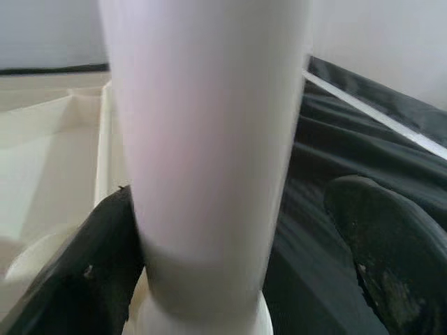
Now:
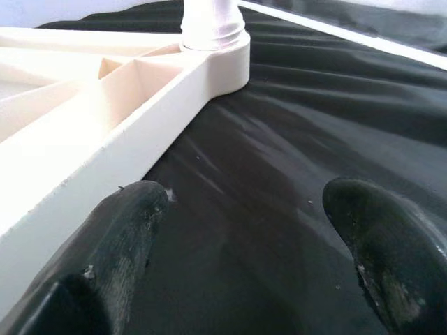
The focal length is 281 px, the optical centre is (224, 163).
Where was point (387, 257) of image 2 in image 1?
on the gripper
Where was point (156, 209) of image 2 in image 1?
on the gripper
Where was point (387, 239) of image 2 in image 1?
on the gripper
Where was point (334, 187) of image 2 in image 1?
on the gripper
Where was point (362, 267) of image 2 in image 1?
on the gripper
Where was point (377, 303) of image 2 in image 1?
on the gripper
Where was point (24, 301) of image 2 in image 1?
on the gripper
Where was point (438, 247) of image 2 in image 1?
on the gripper
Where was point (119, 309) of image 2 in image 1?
on the gripper
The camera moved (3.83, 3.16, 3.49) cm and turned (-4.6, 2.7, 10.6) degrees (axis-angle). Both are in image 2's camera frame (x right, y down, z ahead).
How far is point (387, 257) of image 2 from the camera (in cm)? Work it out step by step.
Same point in image 1: it moves with the camera, so can't triangulate
Estimated depth ≈ 6.8 cm
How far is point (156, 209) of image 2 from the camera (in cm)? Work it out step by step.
Same point in image 1: it moves with the camera, so can't triangulate
Estimated depth ≈ 8.7 cm
